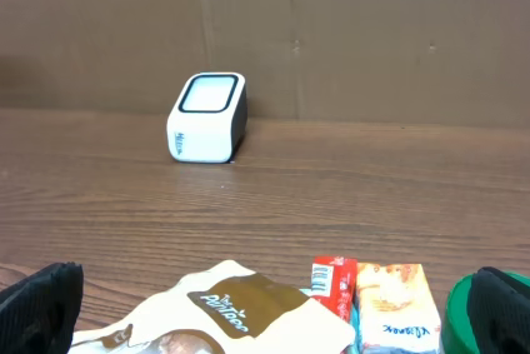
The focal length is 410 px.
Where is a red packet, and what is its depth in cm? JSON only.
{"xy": [334, 274], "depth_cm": 30.2}
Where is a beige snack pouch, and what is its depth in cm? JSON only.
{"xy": [231, 318], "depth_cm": 27.0}
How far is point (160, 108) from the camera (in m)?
0.730
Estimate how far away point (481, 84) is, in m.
0.555
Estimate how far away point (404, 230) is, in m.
0.389
